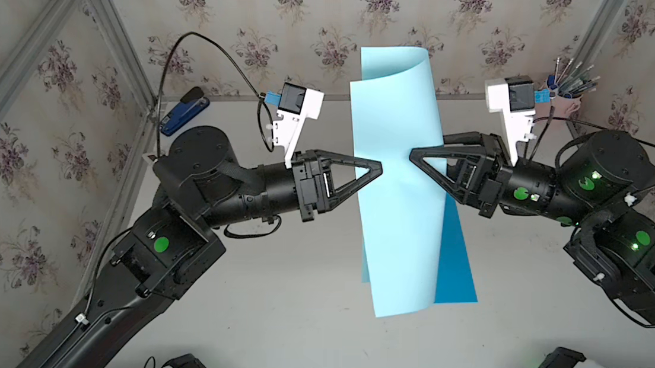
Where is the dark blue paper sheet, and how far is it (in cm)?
(455, 281), 89.4 cm
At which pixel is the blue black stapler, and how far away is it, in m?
(194, 102), 1.169 m
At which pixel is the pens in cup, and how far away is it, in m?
(570, 81), 1.131 m
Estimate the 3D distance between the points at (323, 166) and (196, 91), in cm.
80.3
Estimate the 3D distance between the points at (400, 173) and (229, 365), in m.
0.601
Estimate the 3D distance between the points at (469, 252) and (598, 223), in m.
0.524
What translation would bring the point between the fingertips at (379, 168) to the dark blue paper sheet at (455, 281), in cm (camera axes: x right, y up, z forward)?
18.7, -25.9, 39.1
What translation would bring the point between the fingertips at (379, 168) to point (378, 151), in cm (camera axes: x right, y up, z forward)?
-0.1, 2.0, 0.0
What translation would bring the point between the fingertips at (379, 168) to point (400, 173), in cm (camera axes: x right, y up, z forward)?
2.4, -0.6, 0.2
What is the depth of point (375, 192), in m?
0.502
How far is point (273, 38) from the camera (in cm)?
113.1
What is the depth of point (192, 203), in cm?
41.2
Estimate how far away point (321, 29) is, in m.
1.118
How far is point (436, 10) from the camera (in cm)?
108.1
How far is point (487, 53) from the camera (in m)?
1.184
